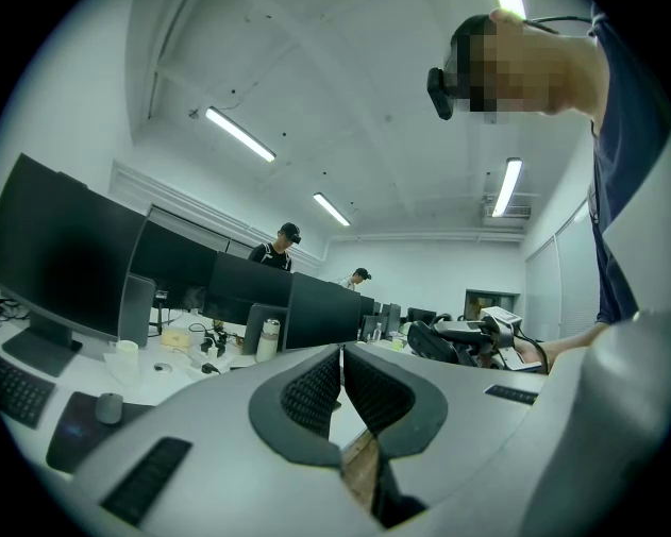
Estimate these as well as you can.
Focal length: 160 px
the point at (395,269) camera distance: 3.72 metres.
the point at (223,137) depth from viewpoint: 2.05 metres.
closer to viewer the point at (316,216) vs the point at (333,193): The point at (333,193).
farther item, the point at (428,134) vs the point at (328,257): The point at (328,257).
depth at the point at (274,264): 1.30 metres.
